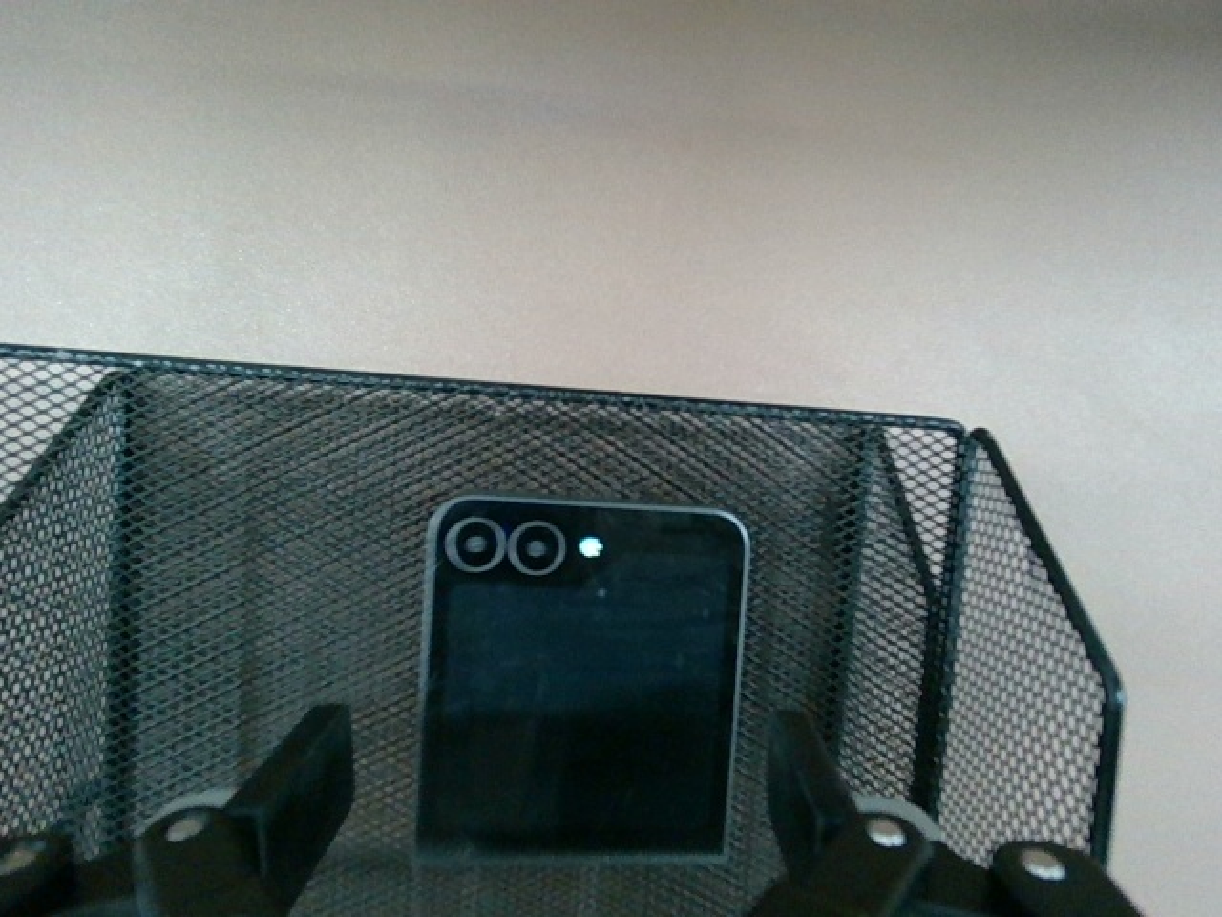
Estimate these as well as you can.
The real width of the small black phone is roughly 0.071 m.
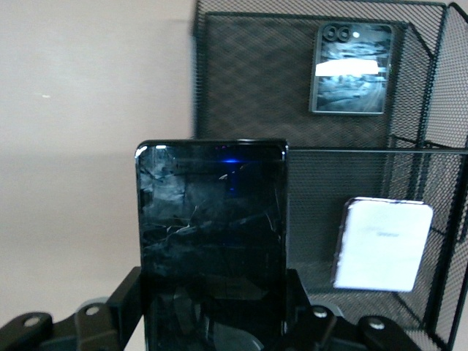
The real width of the pale lilac phone at <382, 244> is roughly 0.075 m.
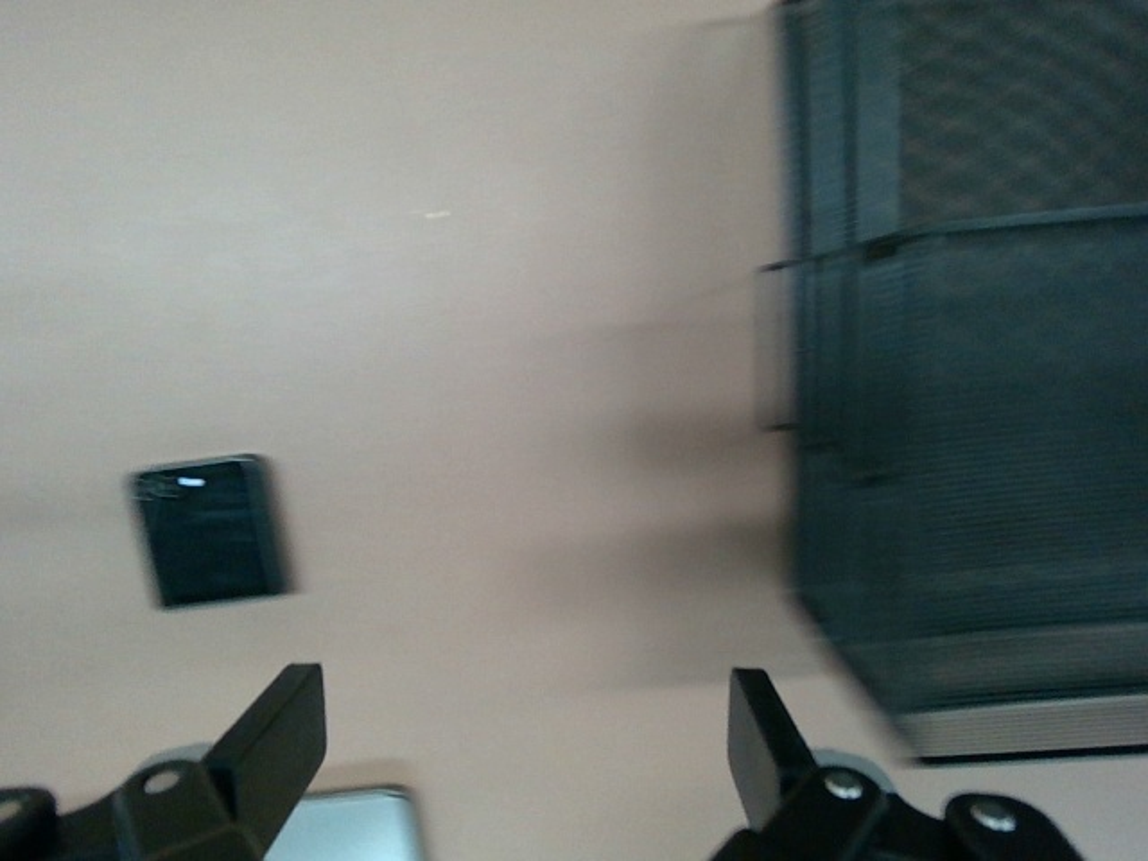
The real width of the small squarish black phone is roughly 0.082 m.
